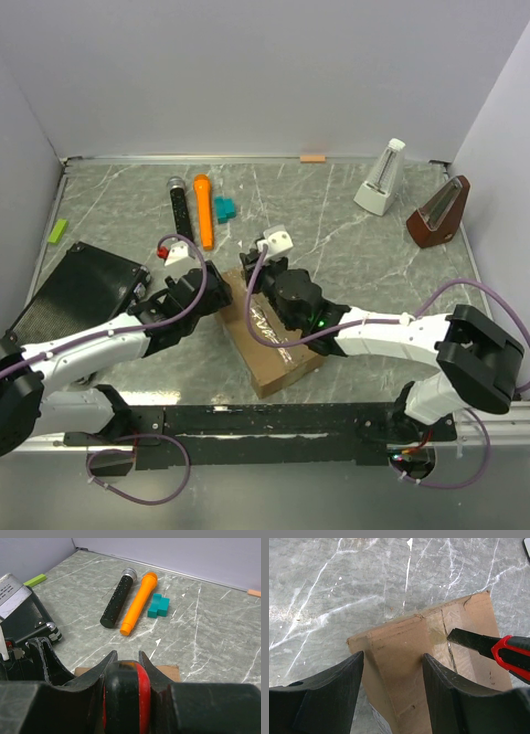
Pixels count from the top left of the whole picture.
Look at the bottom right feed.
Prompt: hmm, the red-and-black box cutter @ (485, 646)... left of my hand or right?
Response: Right

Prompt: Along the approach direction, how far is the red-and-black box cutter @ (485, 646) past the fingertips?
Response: 0.014m

